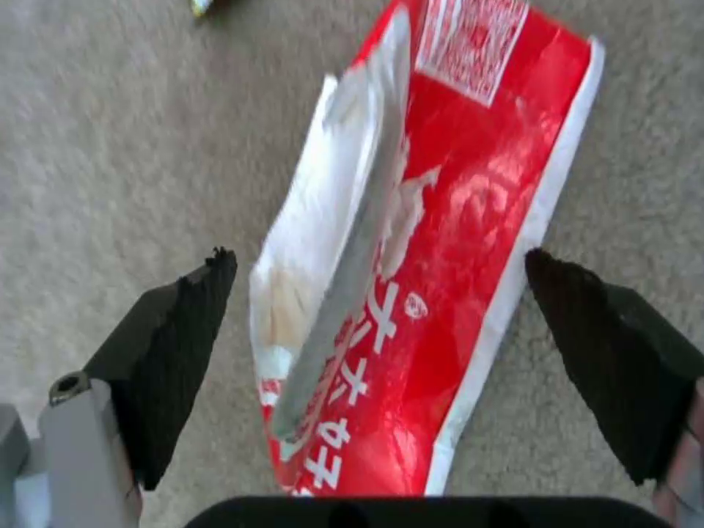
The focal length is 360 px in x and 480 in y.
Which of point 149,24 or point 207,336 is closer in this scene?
point 207,336

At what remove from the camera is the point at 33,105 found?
17.1cm

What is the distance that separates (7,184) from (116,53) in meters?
0.076

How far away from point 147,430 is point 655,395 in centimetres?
10.6

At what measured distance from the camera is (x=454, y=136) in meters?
0.129

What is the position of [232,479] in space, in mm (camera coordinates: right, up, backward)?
(-59, -79, -175)

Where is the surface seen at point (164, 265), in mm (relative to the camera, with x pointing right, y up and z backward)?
(-90, 0, -169)

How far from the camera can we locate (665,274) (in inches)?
5.63

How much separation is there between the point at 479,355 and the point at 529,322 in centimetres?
3.1

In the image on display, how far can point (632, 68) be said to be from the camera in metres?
0.138

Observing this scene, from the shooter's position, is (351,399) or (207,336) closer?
(207,336)

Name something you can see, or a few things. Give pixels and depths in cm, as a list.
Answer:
- wrapper (418, 257): 13.3 cm

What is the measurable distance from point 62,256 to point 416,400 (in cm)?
17.7

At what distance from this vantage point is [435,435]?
0.457 feet

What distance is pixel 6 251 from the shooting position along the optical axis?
179 mm

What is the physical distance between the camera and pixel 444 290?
0.441 feet

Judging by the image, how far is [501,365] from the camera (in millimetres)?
154
